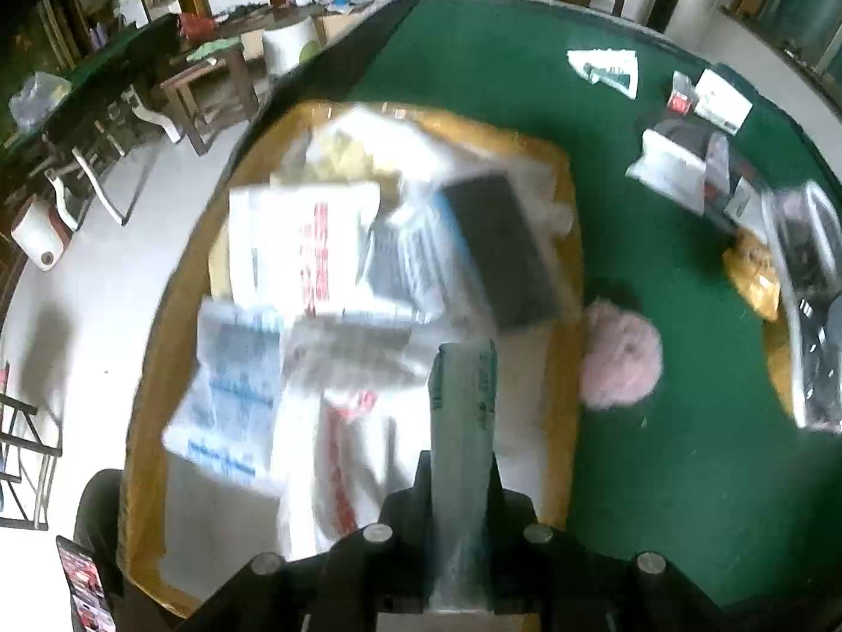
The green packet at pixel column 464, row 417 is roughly 0.016 m across.
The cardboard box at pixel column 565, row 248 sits 0.180 m from the camera.
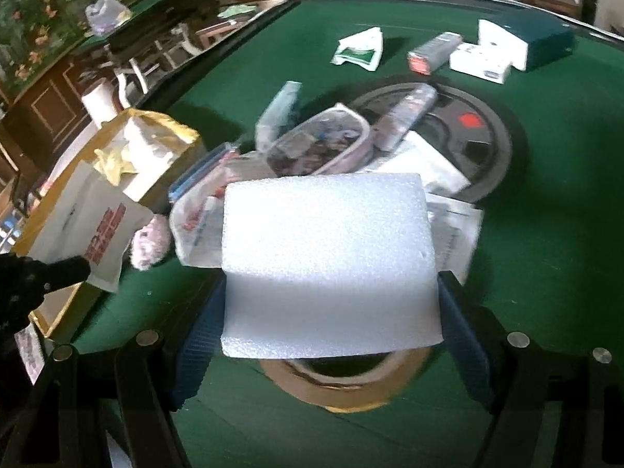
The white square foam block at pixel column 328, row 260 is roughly 0.077 m across.
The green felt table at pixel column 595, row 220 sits 0.216 m from the camera.
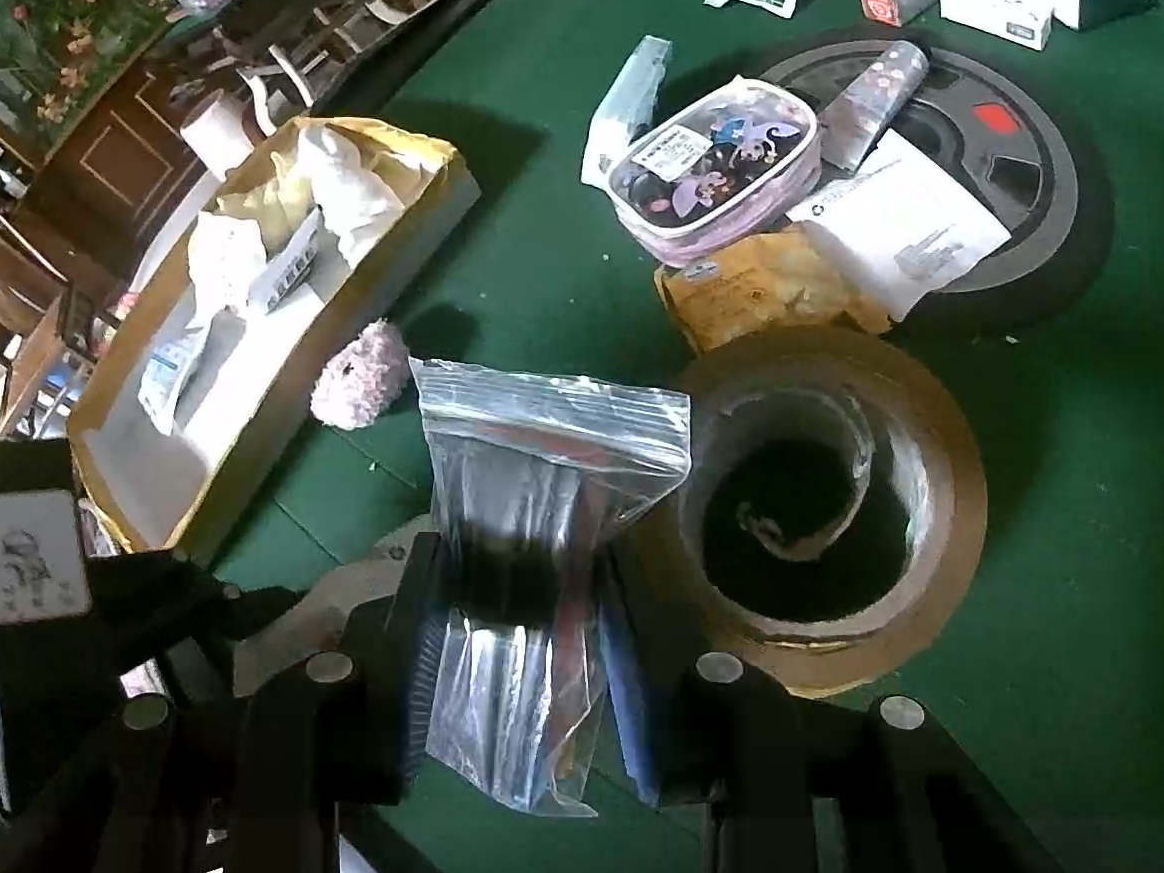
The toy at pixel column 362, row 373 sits 0.282 m from the camera.
